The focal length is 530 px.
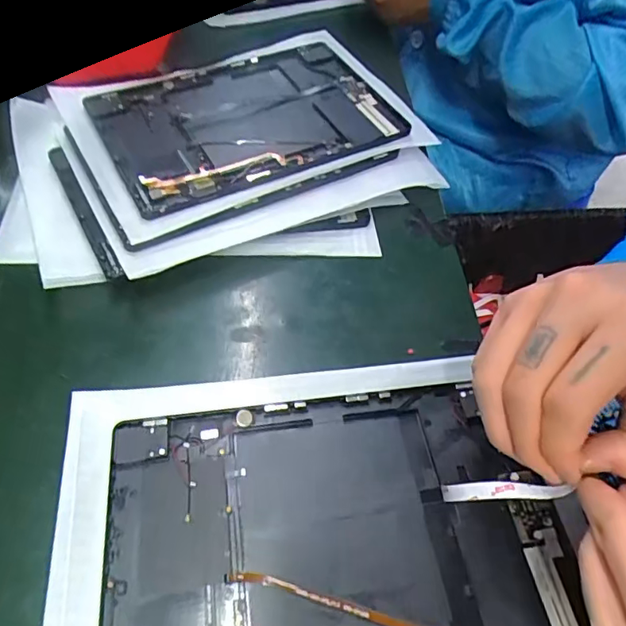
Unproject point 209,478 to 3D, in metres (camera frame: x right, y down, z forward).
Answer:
(-0.057, 0.092, 0.293)

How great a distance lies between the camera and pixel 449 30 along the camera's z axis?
1.876ft

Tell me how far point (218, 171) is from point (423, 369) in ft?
0.697

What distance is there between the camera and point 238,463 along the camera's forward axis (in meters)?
0.298

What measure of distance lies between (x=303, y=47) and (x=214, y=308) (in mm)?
293

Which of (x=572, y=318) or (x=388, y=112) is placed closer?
(x=572, y=318)

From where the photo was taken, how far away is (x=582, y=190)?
801mm

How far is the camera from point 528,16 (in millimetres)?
533

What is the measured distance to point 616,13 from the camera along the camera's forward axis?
0.493m

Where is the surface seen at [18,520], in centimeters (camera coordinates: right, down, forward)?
(-15.4, 10.8, 27.7)

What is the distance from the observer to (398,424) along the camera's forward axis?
319 millimetres

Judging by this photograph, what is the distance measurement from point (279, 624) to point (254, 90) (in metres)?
0.395

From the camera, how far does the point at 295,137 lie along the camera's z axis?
437mm

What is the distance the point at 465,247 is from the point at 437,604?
1.615ft

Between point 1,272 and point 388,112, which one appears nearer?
point 1,272

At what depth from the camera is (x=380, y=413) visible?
0.322 meters

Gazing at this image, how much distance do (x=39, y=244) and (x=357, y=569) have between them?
298 millimetres

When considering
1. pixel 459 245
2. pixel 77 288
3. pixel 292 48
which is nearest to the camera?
pixel 77 288

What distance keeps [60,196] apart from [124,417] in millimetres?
194

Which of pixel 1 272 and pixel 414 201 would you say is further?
pixel 414 201

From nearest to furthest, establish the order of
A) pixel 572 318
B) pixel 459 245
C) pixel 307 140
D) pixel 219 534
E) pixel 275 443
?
pixel 572 318 → pixel 219 534 → pixel 275 443 → pixel 307 140 → pixel 459 245

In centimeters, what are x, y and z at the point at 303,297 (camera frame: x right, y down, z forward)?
(-0.6, -1.1, 37.6)

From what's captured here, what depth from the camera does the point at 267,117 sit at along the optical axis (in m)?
0.449
